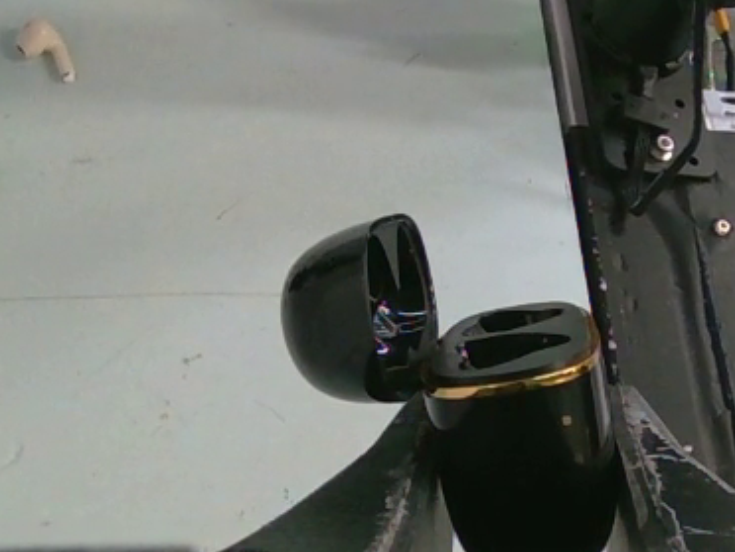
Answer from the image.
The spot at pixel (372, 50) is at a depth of 46 cm.
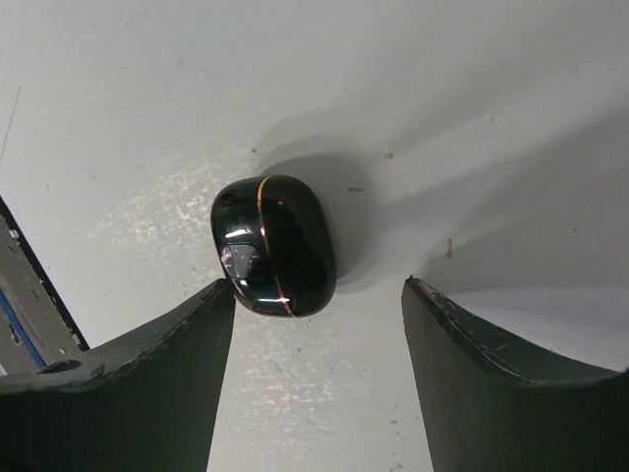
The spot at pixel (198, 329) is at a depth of 10 cm.
